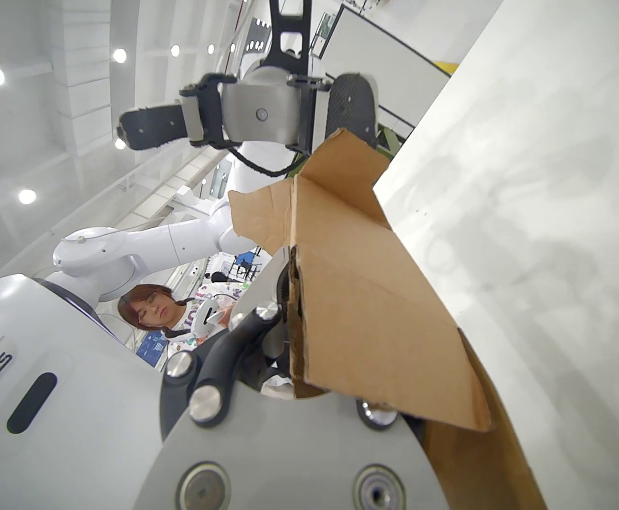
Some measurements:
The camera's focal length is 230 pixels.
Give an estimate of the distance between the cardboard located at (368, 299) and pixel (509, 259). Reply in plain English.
The segment joining the cardboard located at (368, 299) and pixel (509, 259) has a length of 206 millimeters.

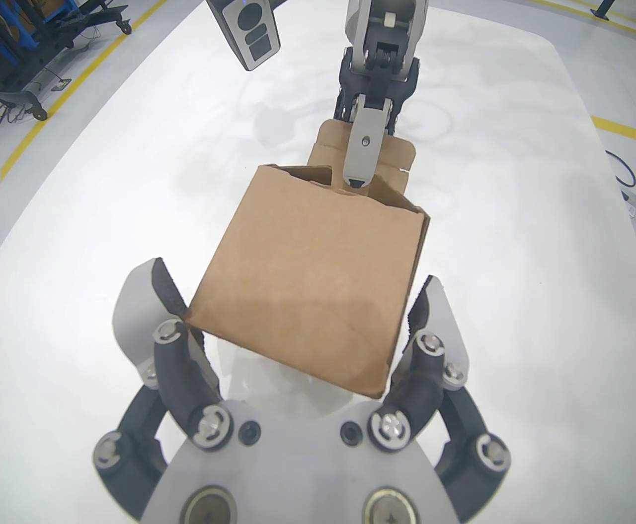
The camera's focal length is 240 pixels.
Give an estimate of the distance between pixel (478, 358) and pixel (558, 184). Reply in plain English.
The segment joining pixel (478, 358) and pixel (558, 184) has a length of 204 millimeters.

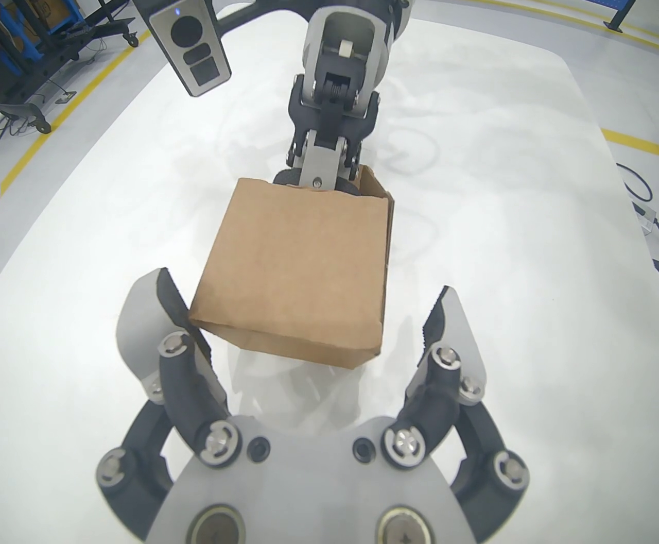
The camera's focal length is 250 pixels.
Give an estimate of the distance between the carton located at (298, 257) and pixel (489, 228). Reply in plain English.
The segment joining the carton located at (298, 257) and pixel (489, 228) has a length of 197 millimeters.

